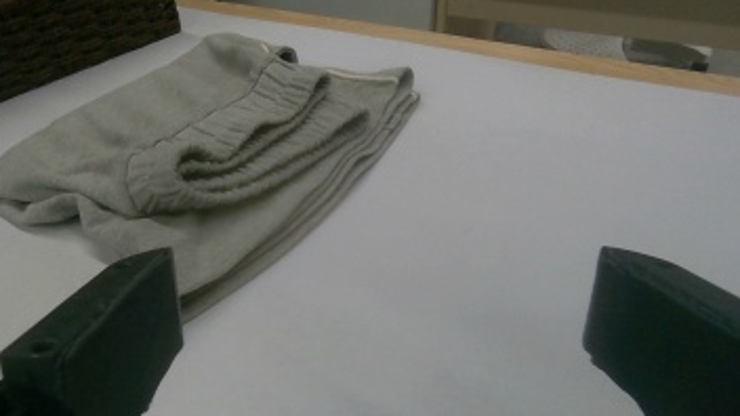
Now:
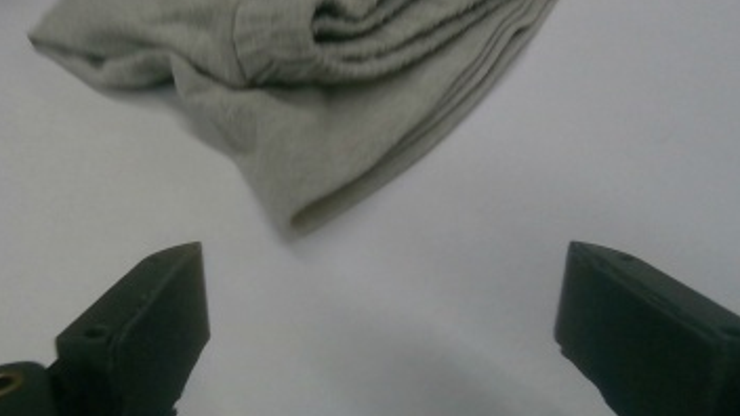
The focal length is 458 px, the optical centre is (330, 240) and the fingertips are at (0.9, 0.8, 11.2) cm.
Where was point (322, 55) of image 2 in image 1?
[187, 188]
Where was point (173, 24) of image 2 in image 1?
[83, 173]
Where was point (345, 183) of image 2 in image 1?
[207, 283]
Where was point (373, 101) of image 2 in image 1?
[239, 219]
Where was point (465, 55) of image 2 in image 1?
[315, 180]
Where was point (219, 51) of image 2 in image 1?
[116, 191]
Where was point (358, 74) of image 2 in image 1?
[221, 200]
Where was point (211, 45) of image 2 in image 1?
[111, 186]
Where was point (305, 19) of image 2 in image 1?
[171, 164]
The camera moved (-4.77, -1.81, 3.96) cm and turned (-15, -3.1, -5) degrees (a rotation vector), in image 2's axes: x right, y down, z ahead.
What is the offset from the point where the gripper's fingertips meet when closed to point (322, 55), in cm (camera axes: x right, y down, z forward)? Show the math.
In image 1: (187, 188)
Lens distortion: small
Corrected for the turn = (187, 188) rotated by (15, 3.1, 5) degrees = (216, 49)
Disparity in x = 216 - 322 = -106 px
Pixels from centre = 216 - 330 = -114 px
Depth = (focal length * move right - pixels from centre * move ahead) / disparity = (458 * (-4.77) - (-114) * 3.96) / (-106) = (-2184.66 - (-451.44)) / (-106) = -1733.22 / (-106) = 16.4 cm
Right of the camera = (x - centre x) * depth / focal length = (322 - 330) * 16.4 / 458 = -0.3 cm
Down from the camera = (y - centre y) * depth / focal length = (55 - 240) * 16.4 / 458 = -6.6 cm
Offset = (right, down, depth) - fingertips = (-0.3, -6.6, 16.4) - (0.9, 0.8, 11.2) = (-1.2, -7.4, 5.2) cm
Would the fingertips close on that exact spot? no
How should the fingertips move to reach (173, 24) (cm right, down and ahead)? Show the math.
In image 1: (83, 173)
Lens distortion: small
Corrected for the turn = (83, 173) rotated by (15, 3.1, 5) degrees = (108, 24)
Disparity in x = 108 - 173 = -65 px
Pixels from centre = 108 - 330 = -222 px
Depth = (focal length * move right - pixels from centre * move ahead) / disparity = (458 * (-4.77) - (-222) * 3.96) / (-65) = (-2184.66 - (-879.12)) / (-65) = -1305.54 / (-65) = 20.1 cm
Right of the camera = (x - centre x) * depth / focal length = (173 - 330) * 20.1 / 458 = -6.9 cm
Down from the camera = (y - centre y) * depth / focal length = (24 - 240) * 20.1 / 458 = -9.5 cm
Offset = (right, down, depth) - fingertips = (-6.9, -9.5, 20.1) - (0.9, 0.8, 11.2) = (-7.8, -10.3, 8.9) cm
Would the fingertips close on that exact spot? no
